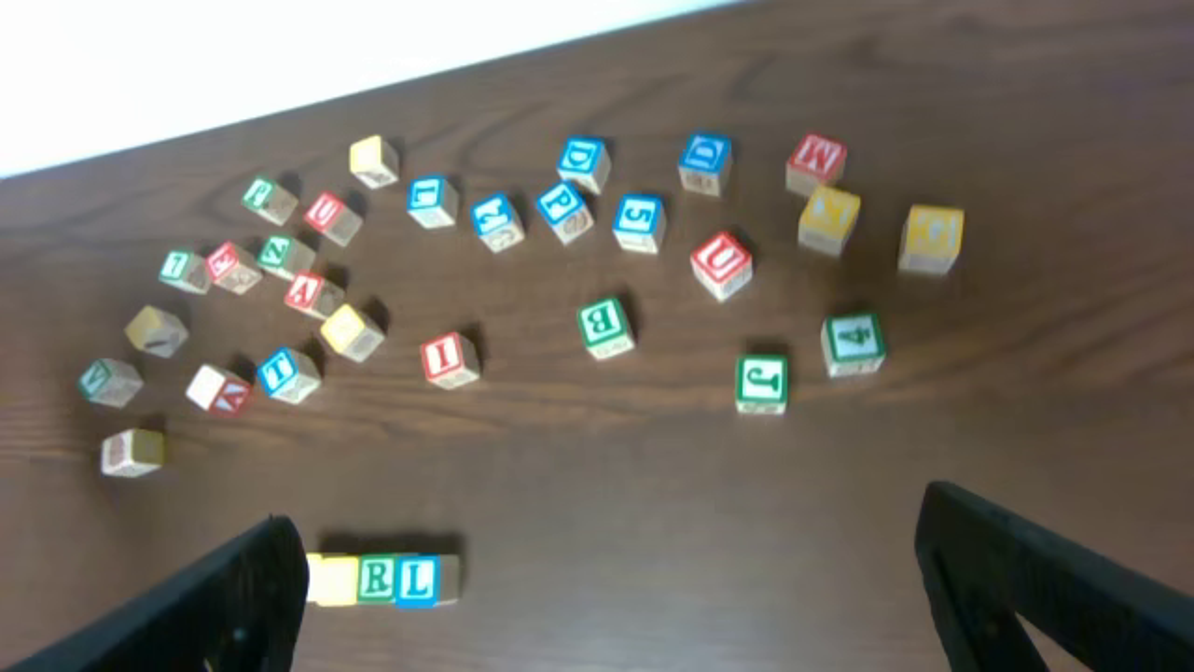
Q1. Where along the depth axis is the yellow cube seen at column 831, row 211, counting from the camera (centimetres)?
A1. around 39.6 centimetres

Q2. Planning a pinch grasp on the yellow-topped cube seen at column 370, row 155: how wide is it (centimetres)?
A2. around 4.2 centimetres

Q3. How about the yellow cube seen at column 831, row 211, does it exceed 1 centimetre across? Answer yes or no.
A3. yes

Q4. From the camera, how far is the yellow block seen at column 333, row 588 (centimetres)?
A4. around 40.7 centimetres

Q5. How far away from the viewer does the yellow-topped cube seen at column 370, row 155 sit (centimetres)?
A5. around 52.8 centimetres

